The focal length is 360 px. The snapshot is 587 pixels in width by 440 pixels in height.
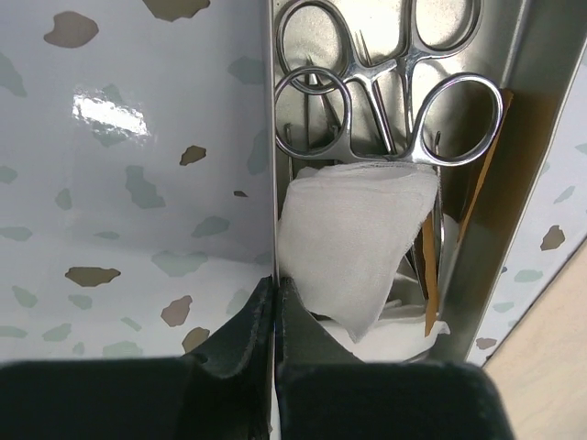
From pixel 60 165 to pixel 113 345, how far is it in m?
0.092

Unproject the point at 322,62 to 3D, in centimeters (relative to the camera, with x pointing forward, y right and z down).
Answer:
(11.2, 0.7, -5.1)

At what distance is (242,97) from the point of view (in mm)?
118

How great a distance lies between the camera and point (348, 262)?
127 millimetres

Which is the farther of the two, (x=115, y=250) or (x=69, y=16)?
(x=115, y=250)

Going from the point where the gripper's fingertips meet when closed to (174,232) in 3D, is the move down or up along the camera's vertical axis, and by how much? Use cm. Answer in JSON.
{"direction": "up", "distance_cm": 2.1}

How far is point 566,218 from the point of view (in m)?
0.191

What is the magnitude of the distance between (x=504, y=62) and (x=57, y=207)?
165mm

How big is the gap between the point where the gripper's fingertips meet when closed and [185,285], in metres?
0.043

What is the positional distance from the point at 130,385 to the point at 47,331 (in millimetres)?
158

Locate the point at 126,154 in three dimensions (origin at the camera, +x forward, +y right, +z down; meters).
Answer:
(0.120, -0.059, -0.023)

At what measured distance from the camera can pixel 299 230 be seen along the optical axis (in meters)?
0.121

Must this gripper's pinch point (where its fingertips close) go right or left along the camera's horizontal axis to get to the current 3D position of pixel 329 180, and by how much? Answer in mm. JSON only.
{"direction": "right", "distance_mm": 18}

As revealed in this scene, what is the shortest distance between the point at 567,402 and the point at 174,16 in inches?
17.08

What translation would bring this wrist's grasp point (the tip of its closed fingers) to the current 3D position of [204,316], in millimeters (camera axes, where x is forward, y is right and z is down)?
(21, -37, 20)

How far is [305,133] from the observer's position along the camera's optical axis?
122 millimetres

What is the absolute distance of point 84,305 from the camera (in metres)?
0.151

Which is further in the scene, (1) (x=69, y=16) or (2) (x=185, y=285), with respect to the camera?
(2) (x=185, y=285)

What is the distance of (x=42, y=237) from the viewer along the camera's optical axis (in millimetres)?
130

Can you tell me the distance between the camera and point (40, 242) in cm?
13.1

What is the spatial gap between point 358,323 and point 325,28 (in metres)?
0.104

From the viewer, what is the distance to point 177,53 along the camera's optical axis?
10.7 centimetres

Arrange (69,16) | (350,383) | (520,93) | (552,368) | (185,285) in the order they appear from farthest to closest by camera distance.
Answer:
(552,368) > (185,285) > (520,93) > (69,16) > (350,383)

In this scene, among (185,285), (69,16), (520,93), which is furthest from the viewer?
(185,285)

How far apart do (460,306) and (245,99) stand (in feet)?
0.420

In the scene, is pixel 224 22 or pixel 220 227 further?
pixel 220 227

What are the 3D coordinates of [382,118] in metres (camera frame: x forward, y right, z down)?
(0.117, 0.027, -0.034)
